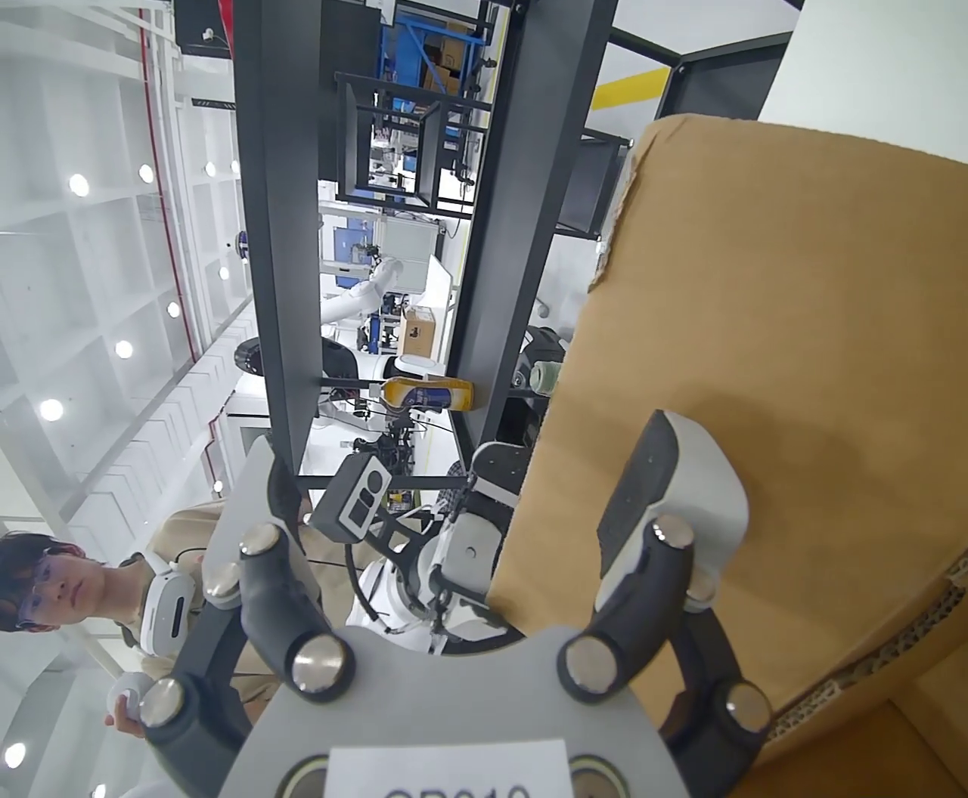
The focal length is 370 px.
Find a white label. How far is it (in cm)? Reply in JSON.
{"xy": [499, 768], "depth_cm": 4.7}
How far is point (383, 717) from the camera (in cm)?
5.3
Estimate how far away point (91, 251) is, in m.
3.204
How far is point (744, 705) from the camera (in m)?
0.064
